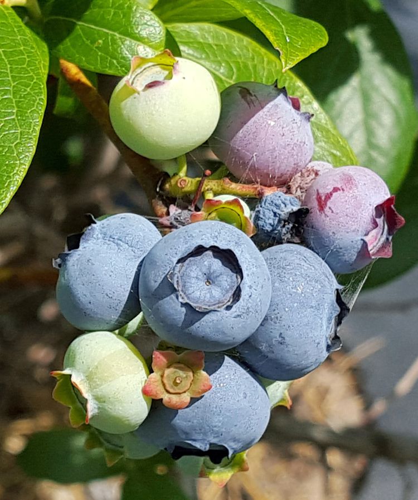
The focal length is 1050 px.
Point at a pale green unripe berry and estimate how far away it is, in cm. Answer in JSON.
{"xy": [164, 106], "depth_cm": 12.2}
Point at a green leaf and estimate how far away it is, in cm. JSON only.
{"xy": [258, 68], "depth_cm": 15.2}
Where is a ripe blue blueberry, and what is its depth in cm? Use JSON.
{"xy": [295, 315], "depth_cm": 11.3}
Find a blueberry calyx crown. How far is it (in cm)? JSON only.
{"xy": [207, 278], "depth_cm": 10.7}
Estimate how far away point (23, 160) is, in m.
0.117
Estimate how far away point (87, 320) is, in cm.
11.7
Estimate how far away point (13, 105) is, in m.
0.121
